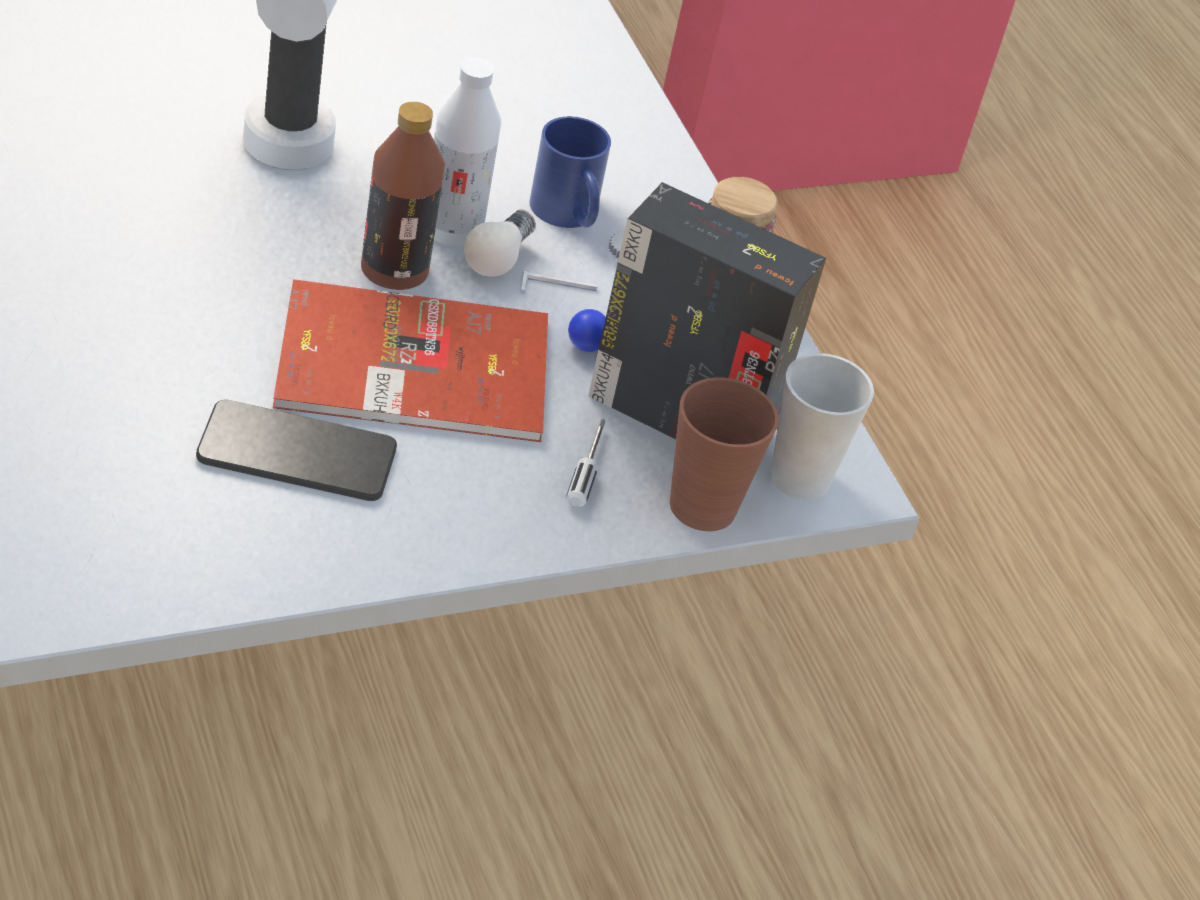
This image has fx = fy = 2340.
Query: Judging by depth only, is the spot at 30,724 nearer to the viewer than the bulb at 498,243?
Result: no
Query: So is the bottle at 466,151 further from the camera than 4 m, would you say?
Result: no
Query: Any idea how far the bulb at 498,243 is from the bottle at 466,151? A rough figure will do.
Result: 0.1 m
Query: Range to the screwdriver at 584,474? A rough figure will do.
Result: 2.0 m
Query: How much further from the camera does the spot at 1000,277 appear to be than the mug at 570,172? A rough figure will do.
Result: 1.3 m
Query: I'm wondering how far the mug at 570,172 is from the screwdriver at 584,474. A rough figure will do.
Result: 0.4 m
